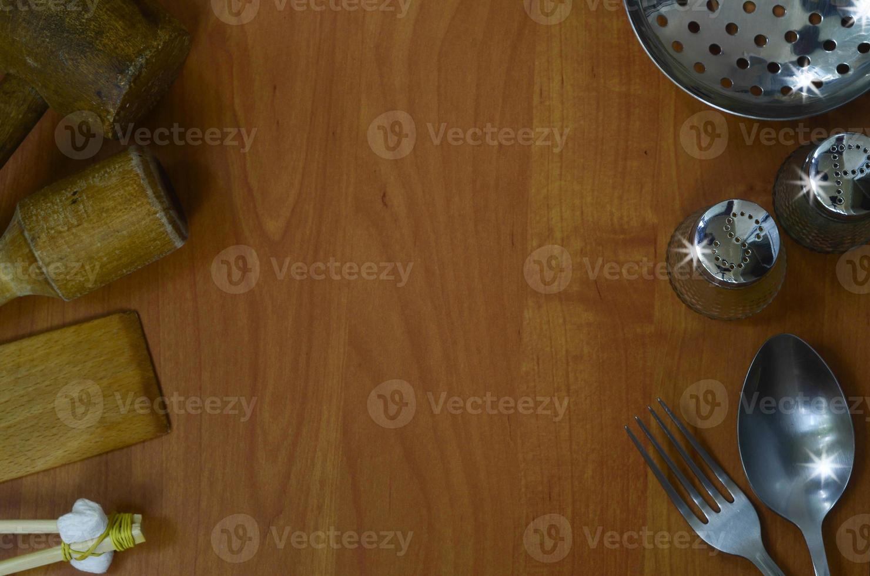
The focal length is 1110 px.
**Question:** What would the yellow string tie measure tip to tip?
Options: 3.9 cm | 2.8 cm
**Answer:** 2.8 cm

**Question:** Width of the shaker perforated cap at (736, 243) greater than 6.9 cm?
Options: Yes | No
**Answer:** No

**Question:** Determine whether the metal pepper shaker at (726, 260) is narrower than 7 cm.
Options: Yes | No
**Answer:** Yes

**Question:** how long is the fork tine at (667, 486) actually, not in the image
Options: 3.2 cm | 2.2 cm | 4.7 cm
**Answer:** 4.7 cm

